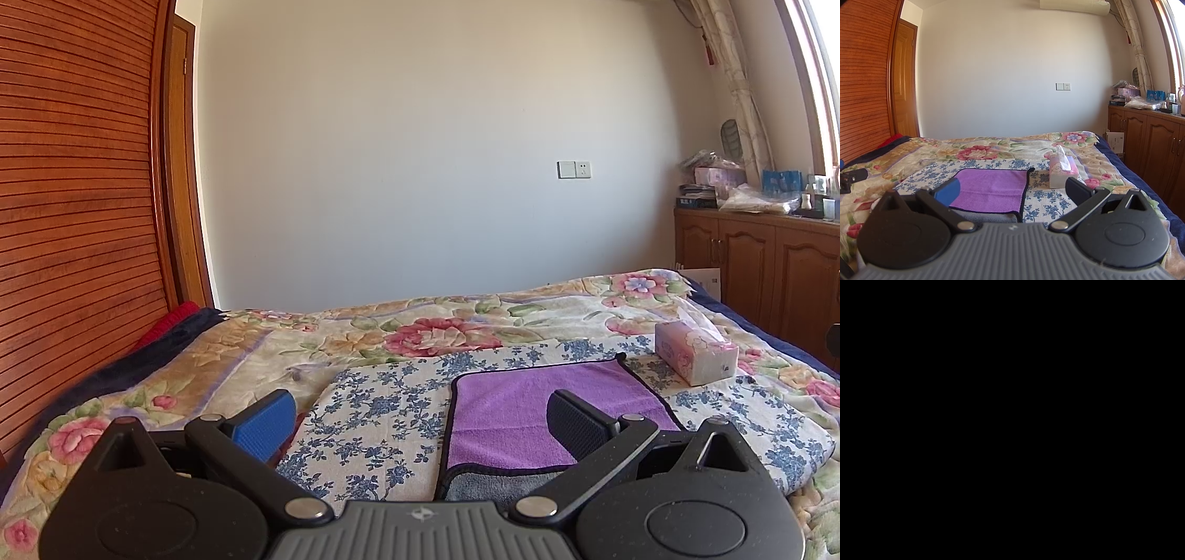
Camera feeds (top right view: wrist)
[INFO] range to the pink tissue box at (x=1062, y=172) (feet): 1.5
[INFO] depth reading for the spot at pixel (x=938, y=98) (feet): 6.0
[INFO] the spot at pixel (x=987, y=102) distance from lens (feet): 5.9
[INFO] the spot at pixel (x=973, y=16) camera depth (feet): 5.0
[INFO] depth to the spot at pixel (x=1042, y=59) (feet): 5.3
